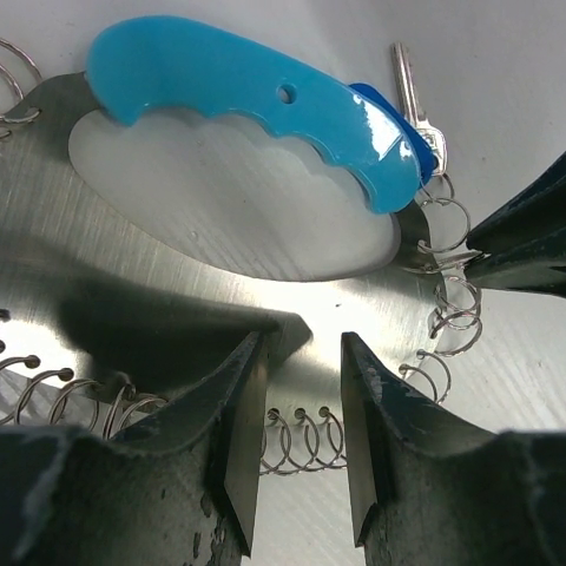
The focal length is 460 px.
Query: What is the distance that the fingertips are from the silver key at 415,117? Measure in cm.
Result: 9.8
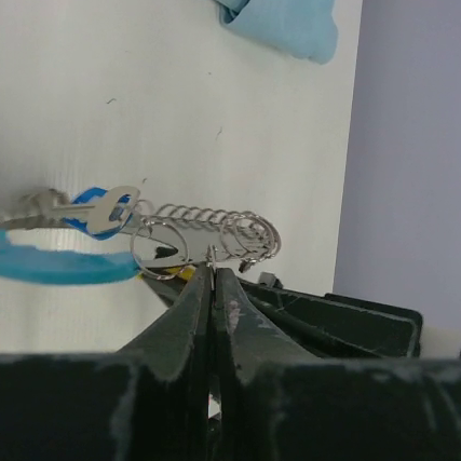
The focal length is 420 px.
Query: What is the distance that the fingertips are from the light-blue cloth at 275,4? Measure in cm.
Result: 35.0
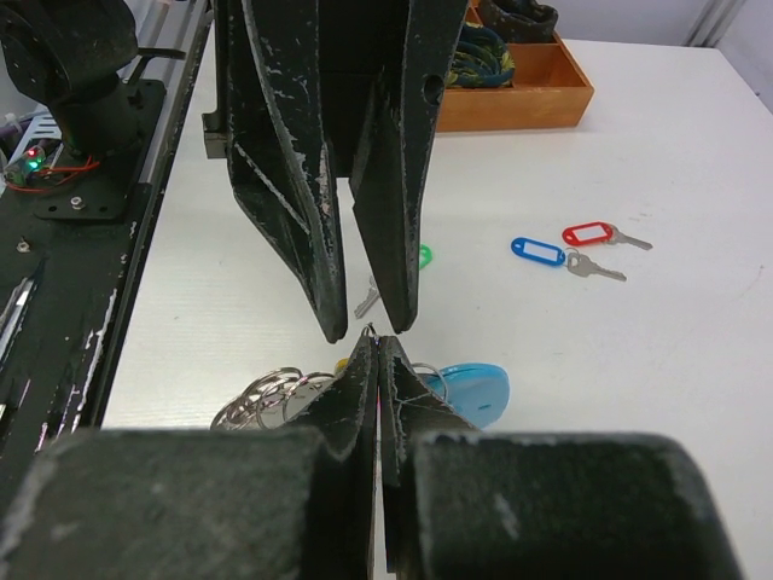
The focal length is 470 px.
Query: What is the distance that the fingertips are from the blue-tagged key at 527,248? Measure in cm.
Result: 30.2
